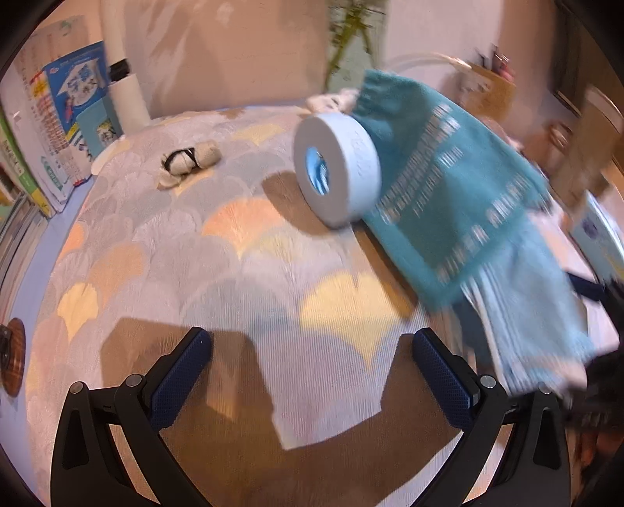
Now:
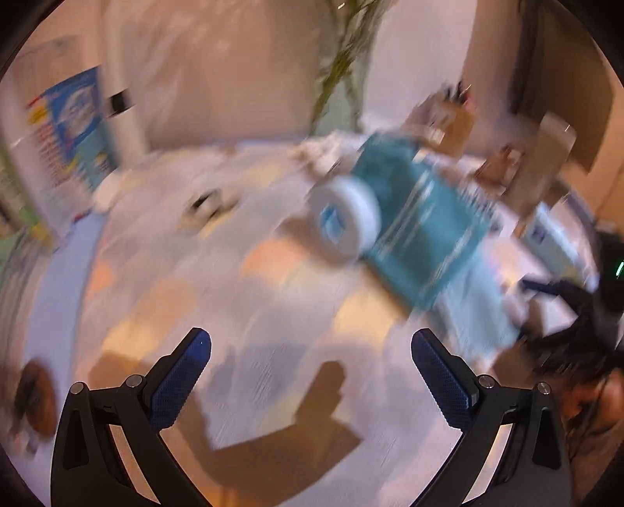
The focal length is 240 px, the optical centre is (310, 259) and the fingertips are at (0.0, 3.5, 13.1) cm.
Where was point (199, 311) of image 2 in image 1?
[144, 278]
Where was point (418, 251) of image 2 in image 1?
[438, 216]
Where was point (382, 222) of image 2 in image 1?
[384, 175]
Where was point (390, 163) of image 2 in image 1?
[398, 92]
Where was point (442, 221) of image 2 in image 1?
[473, 171]
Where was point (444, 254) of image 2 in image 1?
[478, 219]
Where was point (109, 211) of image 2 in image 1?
[98, 175]
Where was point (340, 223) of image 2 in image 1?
[326, 173]
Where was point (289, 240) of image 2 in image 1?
[268, 198]
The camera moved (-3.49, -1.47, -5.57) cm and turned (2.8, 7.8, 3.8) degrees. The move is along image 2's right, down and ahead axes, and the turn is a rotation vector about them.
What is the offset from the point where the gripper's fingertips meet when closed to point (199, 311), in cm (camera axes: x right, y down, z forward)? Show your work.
In image 1: (144, 278)
Lens distortion: too large to triangulate
Estimated depth ≈ 16.3 cm
Right of the camera ≈ -8.4 cm
Down from the camera ≈ 3.9 cm
Offset = (right, down, depth) - fingertips = (-8.4, 3.9, 16.3) - (0.0, 3.5, 13.1) = (-8.4, 0.4, 3.2) cm
Between the fingers? no
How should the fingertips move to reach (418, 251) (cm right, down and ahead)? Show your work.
In image 1: (438, 216)
Lens distortion: too large to triangulate
Estimated depth ≈ 17.1 cm
Right of the camera ≈ 8.3 cm
Down from the camera ≈ -0.6 cm
Offset = (right, down, depth) - fingertips = (8.3, -0.6, 17.1) - (0.0, 3.5, 13.1) = (8.3, -4.1, 4.0) cm
Between the fingers? no
